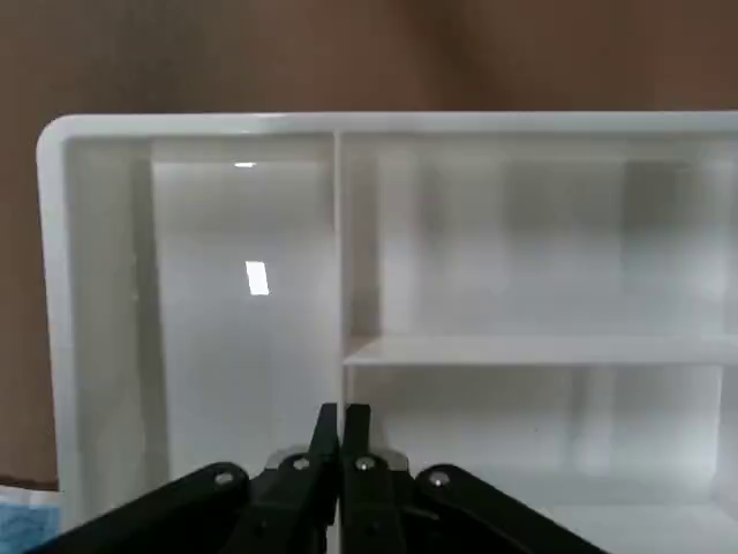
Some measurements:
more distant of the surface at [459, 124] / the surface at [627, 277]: The surface at [627, 277]
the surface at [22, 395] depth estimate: 11.9 in
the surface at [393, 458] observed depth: 6.2 in
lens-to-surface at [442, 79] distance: 13.9 in
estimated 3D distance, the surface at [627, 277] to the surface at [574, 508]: 3.5 in
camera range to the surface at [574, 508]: 6.7 in
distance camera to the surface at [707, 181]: 6.2 in
